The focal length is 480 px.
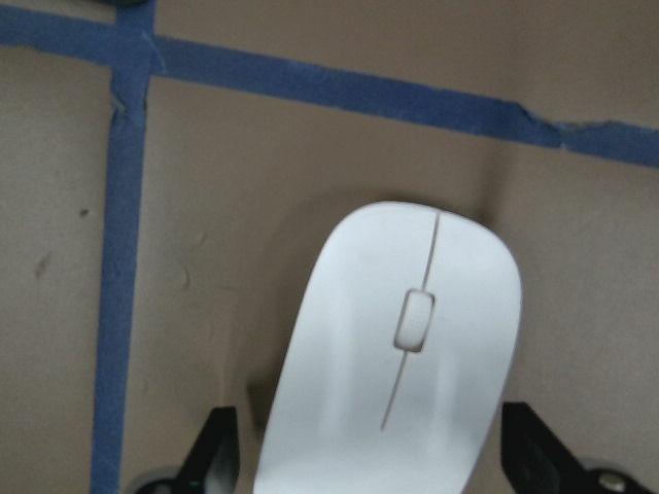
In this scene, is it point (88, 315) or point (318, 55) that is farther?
point (88, 315)

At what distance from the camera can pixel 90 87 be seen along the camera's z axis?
12.5cm

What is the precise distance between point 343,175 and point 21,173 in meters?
0.09

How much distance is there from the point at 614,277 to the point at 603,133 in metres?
0.04

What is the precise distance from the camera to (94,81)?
0.409 feet

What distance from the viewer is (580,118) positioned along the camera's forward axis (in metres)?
0.12

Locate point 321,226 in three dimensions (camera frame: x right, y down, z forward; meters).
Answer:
(-0.004, -0.005, 0.133)

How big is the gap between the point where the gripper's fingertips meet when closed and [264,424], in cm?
3.5

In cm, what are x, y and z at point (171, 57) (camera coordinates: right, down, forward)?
(-4.2, -4.8, 12.3)

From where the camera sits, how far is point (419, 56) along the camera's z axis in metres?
0.12

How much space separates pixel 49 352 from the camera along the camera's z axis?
5.76 inches

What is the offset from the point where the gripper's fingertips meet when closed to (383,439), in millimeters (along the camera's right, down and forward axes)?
(2, -9, -36)

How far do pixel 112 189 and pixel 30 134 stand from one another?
0.03 metres

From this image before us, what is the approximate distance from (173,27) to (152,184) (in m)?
0.04

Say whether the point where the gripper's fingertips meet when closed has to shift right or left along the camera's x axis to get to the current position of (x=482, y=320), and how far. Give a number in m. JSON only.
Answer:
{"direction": "right", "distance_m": 0.026}

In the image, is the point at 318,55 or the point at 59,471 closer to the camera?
the point at 318,55

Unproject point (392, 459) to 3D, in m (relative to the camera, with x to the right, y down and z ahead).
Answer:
(0.015, 0.057, 0.125)

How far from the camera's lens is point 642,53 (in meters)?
0.12

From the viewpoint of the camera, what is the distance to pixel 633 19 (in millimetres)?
117

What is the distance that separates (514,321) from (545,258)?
2.5cm

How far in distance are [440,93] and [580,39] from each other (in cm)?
3.7

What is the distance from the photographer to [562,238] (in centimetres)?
13.2

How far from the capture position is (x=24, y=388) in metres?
0.15
